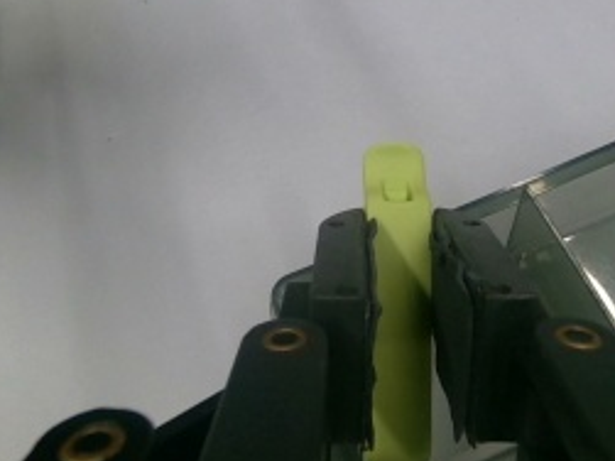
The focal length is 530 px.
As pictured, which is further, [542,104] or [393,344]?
[542,104]

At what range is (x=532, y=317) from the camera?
0.224 ft

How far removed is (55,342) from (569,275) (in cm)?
15.2

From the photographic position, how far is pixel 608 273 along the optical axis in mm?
147

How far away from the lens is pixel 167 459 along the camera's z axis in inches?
2.43

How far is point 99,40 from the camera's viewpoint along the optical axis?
238 millimetres

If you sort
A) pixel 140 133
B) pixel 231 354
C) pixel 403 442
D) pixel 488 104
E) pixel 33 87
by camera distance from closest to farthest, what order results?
pixel 403 442, pixel 231 354, pixel 488 104, pixel 140 133, pixel 33 87

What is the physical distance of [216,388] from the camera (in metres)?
0.157

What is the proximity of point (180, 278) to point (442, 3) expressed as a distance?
146 mm

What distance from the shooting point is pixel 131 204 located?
0.194 meters

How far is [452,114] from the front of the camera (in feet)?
0.601

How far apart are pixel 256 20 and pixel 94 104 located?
7.4 centimetres

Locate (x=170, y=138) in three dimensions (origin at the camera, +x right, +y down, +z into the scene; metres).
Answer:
(-0.051, -0.035, 0.204)

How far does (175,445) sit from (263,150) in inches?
5.53

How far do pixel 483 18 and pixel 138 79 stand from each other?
140 mm

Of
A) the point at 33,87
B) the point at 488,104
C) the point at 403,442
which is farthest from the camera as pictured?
the point at 33,87

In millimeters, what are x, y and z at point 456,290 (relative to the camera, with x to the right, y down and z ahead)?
(22, 9, 76)

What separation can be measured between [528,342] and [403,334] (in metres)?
0.023

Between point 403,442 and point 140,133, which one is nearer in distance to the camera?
point 403,442

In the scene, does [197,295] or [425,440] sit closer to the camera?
[425,440]

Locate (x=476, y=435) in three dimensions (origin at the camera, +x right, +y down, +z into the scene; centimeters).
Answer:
(2.3, 2.8, 7.2)

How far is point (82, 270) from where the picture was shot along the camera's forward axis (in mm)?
185

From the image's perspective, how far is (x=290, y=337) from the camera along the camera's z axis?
0.069 meters
